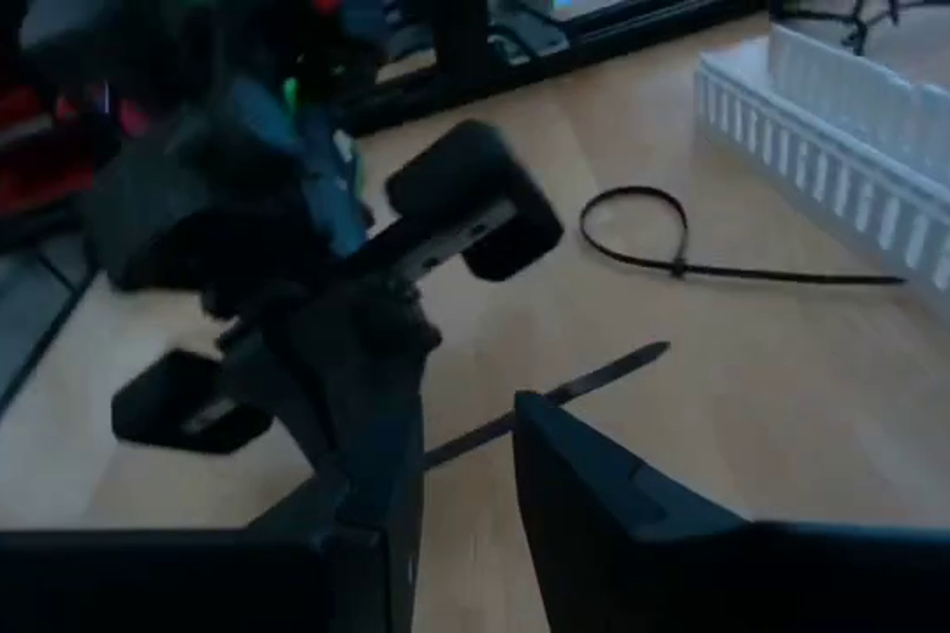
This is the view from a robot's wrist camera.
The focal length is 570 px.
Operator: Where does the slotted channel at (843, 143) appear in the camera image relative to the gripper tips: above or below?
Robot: above
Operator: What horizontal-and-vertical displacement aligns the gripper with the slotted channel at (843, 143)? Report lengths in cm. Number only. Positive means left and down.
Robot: (-17.8, -4.0)
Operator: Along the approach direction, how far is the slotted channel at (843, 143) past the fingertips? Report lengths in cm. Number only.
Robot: 16.0
